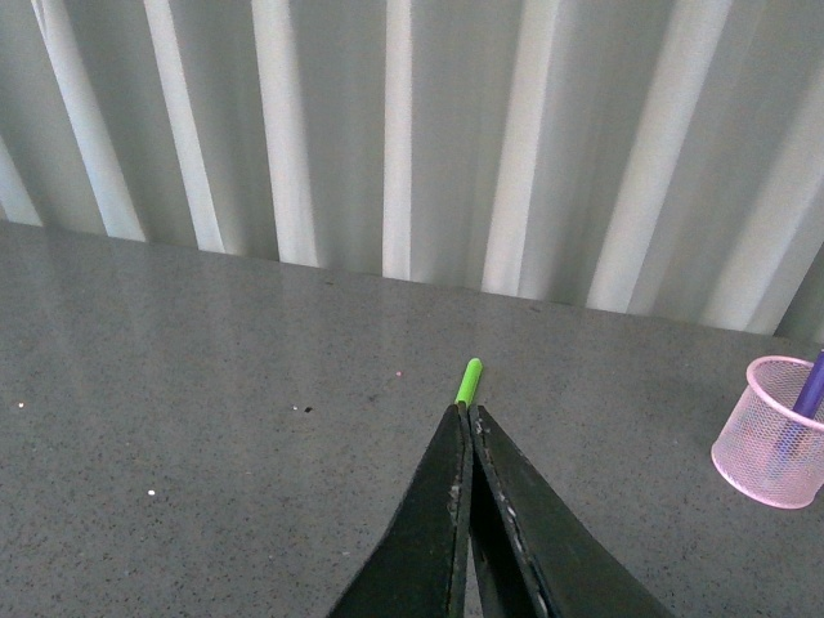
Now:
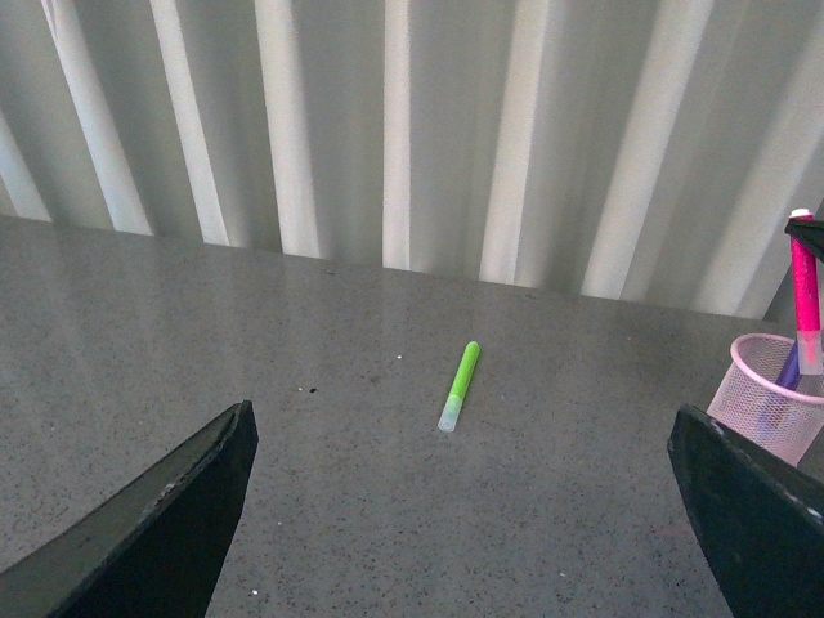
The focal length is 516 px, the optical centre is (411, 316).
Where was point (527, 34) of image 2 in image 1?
[534, 38]
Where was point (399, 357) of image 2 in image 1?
[399, 373]
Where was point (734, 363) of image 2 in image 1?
[750, 388]
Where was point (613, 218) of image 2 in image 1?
[621, 229]
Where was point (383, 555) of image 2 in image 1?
hidden
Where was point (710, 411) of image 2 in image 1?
[723, 435]
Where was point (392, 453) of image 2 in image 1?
[390, 479]
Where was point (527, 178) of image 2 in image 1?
[532, 187]
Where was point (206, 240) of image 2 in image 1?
[201, 247]
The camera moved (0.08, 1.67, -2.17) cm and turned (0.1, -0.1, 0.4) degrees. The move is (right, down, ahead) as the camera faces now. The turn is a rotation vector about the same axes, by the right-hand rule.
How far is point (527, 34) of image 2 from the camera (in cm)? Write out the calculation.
Same point in image 1: (534, 38)
Lens distortion: small
Without the rotation = (534, 38) rotated by (-0.1, 0.1, -0.4) degrees = (533, 38)
Shift in x = 533 - 527 = 6 px, too small to triangulate
Depth by eye ≈ 55.1 cm
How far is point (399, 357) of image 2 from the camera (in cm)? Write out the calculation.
Same point in image 1: (399, 373)
Lens distortion: small
Without the rotation = (399, 373) rotated by (-0.1, 0.1, -0.4) degrees = (400, 374)
Shift in y = 374 - 357 = 17 px
Pixels from centre = 374 - 316 = 58 px
Depth = (focal length · move down - pixels from centre · move ahead) / shift = (516 · 1.67 - 58 · (-2.17)) / 17 = (861.72 - (-125.86)) / 17 = 987.58 / 17 = 58.1 cm
